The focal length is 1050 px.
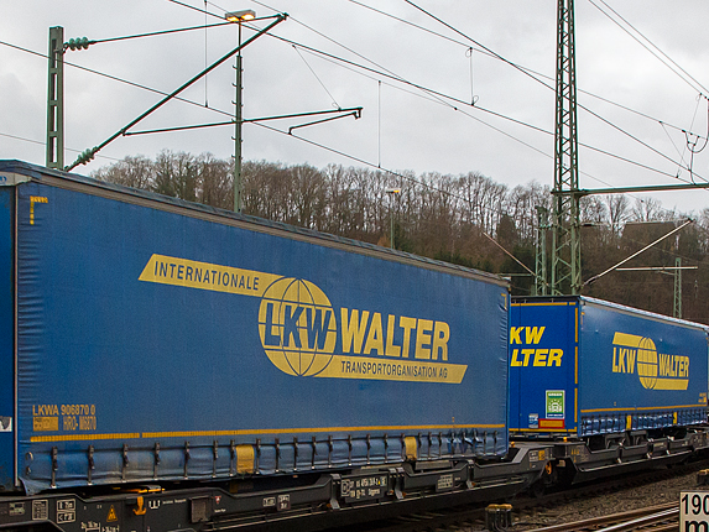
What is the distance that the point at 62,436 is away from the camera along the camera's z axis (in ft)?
29.9

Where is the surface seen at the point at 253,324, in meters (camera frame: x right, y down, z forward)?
(-1.06, 0.64, 11.30)

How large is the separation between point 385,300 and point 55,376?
17.8 ft

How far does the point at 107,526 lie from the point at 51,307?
2.00 metres

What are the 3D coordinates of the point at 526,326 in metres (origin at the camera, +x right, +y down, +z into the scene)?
(3.31, 1.16, 20.04)

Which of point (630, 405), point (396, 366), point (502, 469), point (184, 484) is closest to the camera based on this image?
point (184, 484)

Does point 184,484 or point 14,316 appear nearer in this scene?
point 14,316

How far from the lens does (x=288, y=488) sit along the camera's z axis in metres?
11.7

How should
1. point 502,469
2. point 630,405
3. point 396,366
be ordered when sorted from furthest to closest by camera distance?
1. point 630,405
2. point 502,469
3. point 396,366

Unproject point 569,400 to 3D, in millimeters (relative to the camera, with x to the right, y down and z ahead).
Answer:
(3988, 2486, 19113)

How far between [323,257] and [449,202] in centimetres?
4003

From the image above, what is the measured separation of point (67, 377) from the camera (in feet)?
30.1

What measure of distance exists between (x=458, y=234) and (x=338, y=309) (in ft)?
129

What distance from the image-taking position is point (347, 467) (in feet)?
41.9

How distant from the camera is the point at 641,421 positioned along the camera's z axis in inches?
873

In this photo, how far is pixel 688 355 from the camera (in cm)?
2524

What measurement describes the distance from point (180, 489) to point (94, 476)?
1.14 metres

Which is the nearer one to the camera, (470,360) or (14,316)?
(14,316)

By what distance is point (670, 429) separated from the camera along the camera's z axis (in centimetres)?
2449

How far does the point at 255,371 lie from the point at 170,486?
63.1 inches

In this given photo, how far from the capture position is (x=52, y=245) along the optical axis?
29.9 ft

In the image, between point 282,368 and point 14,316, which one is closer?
point 14,316

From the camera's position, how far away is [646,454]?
22.2 m
